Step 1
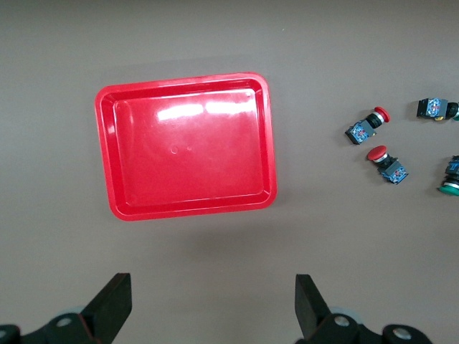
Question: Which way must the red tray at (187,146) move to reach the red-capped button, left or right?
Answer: Right

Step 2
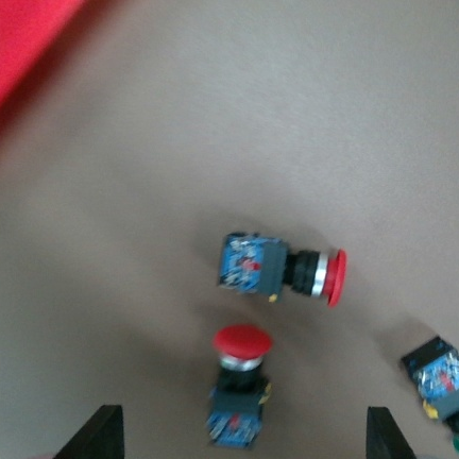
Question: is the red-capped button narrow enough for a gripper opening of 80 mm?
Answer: Yes

